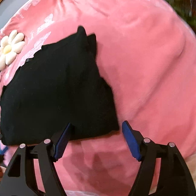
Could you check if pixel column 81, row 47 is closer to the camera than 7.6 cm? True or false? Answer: False.
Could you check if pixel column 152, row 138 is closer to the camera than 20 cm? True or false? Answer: True.
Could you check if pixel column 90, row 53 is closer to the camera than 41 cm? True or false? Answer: True.
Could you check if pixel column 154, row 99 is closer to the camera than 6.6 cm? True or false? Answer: False.
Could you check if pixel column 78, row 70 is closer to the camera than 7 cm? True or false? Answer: False.
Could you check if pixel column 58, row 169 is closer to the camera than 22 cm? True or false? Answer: True.
